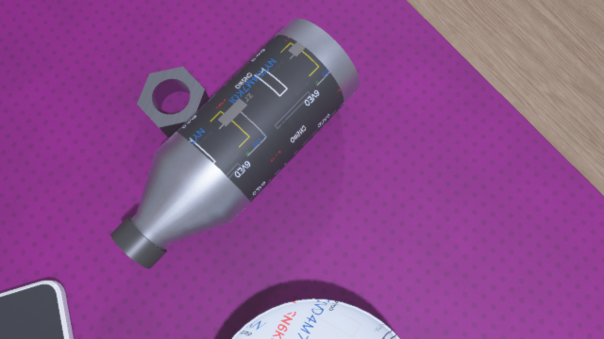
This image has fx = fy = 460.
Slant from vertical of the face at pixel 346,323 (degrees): 50
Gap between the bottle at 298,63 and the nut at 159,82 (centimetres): 0.6
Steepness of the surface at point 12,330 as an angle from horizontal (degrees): 0
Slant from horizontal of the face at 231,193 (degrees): 52
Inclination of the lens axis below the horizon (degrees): 76
